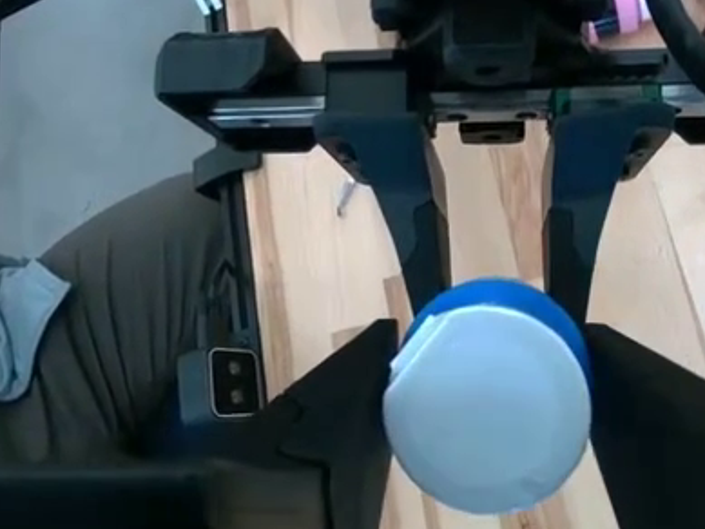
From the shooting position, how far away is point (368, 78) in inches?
6.12

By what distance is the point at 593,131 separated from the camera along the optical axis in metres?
0.136

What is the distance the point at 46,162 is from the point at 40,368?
4.170ft

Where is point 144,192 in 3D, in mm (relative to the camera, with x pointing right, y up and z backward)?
(-274, 97, -831)

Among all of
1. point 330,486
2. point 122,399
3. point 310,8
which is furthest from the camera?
point 122,399

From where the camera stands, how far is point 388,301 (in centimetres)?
38.3

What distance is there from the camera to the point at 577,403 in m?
0.073

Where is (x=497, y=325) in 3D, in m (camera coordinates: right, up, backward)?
(0.020, -0.008, -0.078)

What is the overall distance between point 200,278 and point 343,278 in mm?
422

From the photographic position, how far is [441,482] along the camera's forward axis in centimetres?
7.6

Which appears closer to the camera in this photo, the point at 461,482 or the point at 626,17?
the point at 461,482

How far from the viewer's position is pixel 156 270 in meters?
0.778

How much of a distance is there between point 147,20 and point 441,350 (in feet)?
6.421

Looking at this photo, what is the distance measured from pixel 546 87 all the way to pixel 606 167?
0.032m

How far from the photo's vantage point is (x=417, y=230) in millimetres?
155

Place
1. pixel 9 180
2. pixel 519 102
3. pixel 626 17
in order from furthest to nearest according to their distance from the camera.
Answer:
pixel 9 180 > pixel 626 17 > pixel 519 102

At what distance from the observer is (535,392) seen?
7.4 cm

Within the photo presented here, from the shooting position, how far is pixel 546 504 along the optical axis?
1.039ft

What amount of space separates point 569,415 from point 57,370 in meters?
0.810

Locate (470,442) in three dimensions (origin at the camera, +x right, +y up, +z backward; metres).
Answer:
(0.015, -0.023, -0.075)

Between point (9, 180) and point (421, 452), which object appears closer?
point (421, 452)

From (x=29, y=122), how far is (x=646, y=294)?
2.036 meters

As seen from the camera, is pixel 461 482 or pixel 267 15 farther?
pixel 267 15
